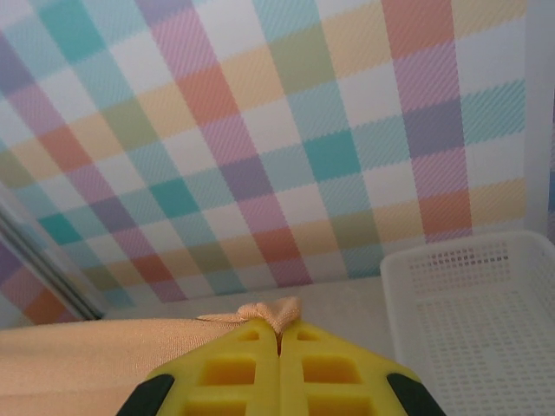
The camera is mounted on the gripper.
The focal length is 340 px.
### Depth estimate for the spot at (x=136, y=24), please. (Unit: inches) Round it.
approx. 22 inches

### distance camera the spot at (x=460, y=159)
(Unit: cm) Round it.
approx. 59 centimeters

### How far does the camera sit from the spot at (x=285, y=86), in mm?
approx. 567 millimeters

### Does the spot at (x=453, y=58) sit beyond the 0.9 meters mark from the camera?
no

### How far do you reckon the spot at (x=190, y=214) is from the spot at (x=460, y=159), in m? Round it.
approx. 0.55 meters

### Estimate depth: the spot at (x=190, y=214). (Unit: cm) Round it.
approx. 76 centimeters

